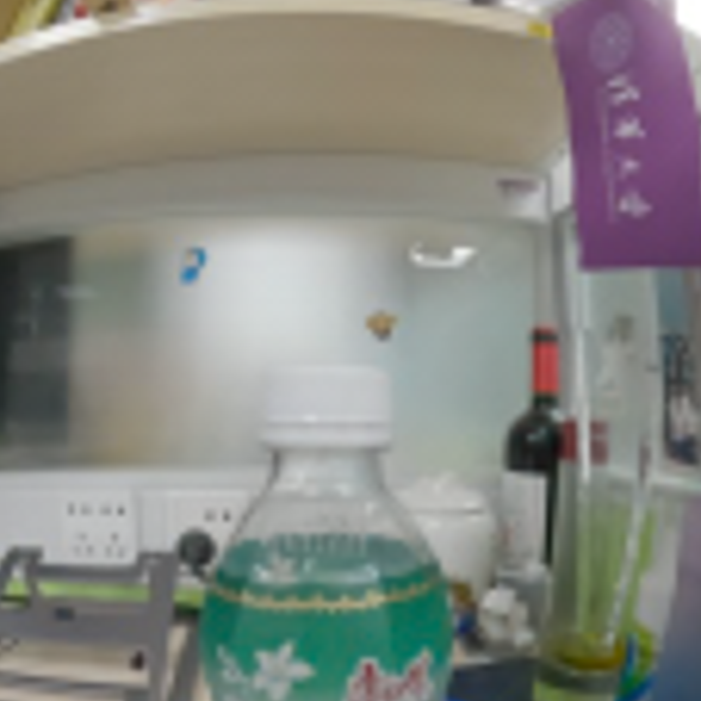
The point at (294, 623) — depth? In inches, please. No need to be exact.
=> 4
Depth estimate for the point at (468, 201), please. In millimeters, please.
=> 555
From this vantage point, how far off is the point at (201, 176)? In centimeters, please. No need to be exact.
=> 54
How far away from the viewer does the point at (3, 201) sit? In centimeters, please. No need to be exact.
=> 51
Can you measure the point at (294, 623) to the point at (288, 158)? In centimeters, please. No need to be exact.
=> 52
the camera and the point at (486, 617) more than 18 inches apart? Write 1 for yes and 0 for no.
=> 0
